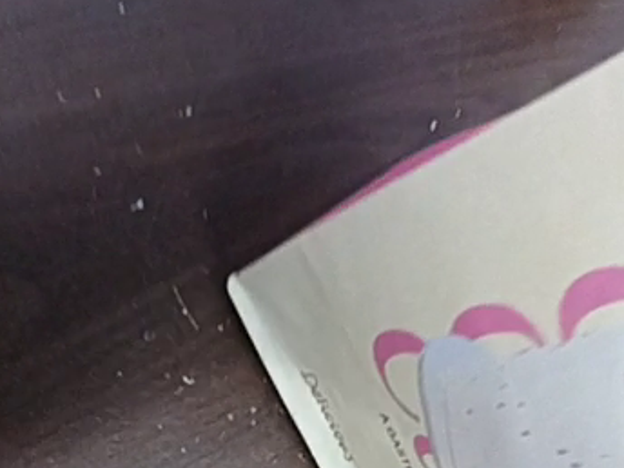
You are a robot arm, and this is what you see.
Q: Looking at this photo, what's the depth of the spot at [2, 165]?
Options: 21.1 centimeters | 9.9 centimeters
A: 21.1 centimeters
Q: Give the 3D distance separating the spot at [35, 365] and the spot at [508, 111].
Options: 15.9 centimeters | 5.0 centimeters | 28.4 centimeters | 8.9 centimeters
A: 28.4 centimeters
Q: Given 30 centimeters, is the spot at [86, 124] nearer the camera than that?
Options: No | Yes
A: Yes
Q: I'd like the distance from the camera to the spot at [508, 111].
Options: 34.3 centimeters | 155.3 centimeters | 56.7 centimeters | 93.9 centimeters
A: 34.3 centimeters
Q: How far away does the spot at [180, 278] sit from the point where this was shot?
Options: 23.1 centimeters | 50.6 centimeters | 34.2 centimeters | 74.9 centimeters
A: 23.1 centimeters
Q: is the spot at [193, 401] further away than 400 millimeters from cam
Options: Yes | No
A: No
